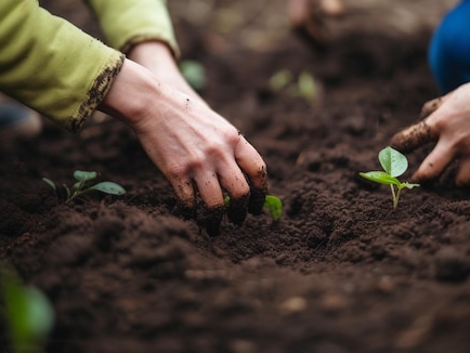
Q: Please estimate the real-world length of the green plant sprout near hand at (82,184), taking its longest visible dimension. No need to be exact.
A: 7 cm
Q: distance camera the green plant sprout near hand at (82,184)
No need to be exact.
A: 90 cm
